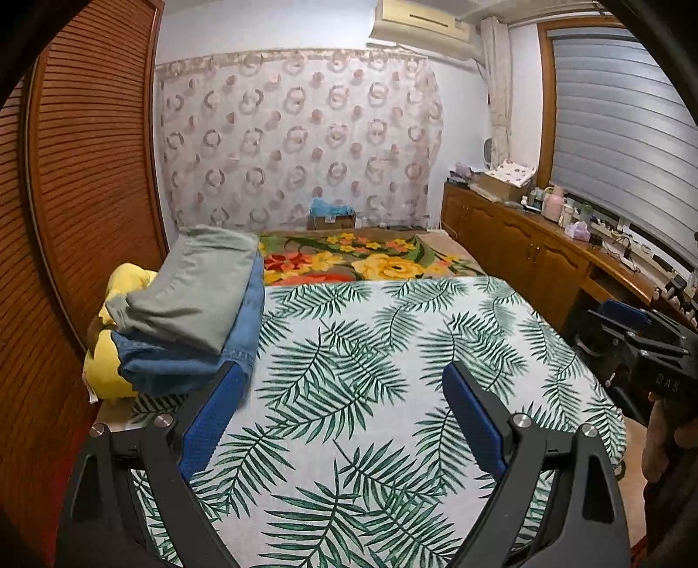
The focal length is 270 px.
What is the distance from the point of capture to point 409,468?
217 millimetres

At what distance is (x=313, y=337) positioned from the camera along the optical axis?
374mm

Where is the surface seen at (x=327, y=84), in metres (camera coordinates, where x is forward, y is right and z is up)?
(1.577, -0.112, 1.562)

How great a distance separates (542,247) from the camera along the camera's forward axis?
121.9cm

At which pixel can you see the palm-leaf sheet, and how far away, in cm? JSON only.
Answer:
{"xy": [371, 332], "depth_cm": 38.7}

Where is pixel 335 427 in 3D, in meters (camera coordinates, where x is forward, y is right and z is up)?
(0.257, -0.007, -0.138)

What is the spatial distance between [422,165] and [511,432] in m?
2.315

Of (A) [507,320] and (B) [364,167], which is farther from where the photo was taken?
(B) [364,167]

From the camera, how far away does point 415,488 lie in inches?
7.79

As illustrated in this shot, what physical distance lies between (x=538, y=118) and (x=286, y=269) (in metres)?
2.106

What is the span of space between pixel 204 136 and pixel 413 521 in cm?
227.5

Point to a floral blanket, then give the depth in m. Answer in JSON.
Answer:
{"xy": [371, 262], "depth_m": 1.210}

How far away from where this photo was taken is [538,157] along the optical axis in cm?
145.0

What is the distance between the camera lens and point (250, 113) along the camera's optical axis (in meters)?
1.591

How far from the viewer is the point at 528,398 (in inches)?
10.88

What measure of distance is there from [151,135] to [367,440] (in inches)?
53.35

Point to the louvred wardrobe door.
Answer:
(87, 197)

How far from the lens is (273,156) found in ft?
5.931

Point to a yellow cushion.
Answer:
(105,376)

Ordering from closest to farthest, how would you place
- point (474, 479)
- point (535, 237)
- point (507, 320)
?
1. point (474, 479)
2. point (507, 320)
3. point (535, 237)

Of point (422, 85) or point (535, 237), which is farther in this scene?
point (422, 85)
